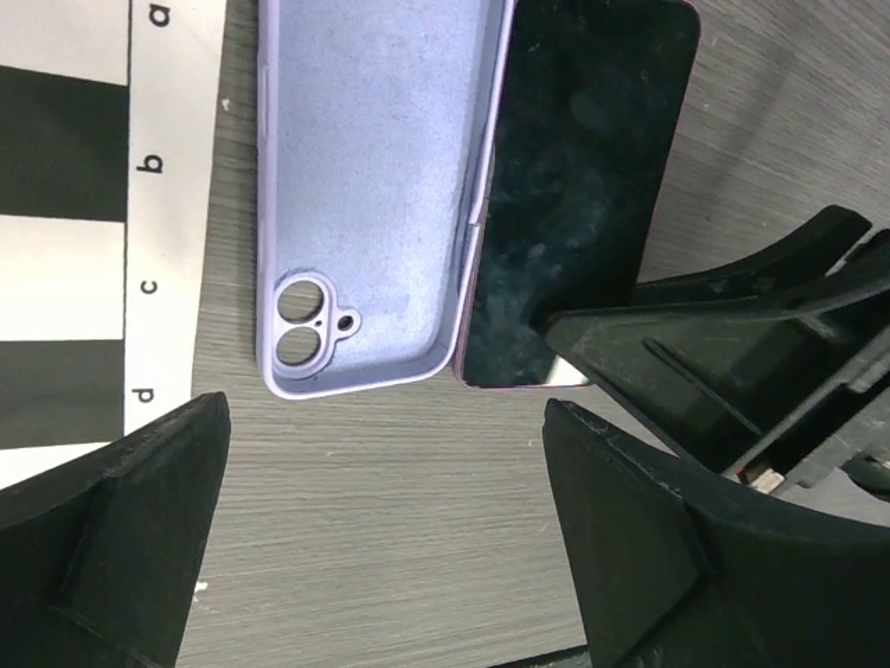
If the hand keeps moving straight where it points, how far until the fingertips are level with the phone case located at (380, 70)?
9.7 centimetres

